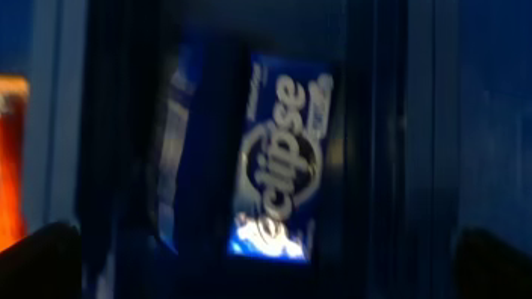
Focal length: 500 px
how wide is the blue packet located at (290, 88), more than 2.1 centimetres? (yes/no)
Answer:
yes
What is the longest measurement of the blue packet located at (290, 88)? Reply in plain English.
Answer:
It measures roughly 7.5 centimetres.
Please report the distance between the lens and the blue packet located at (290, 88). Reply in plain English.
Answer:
Roughly 18.8 centimetres from the viewpoint.
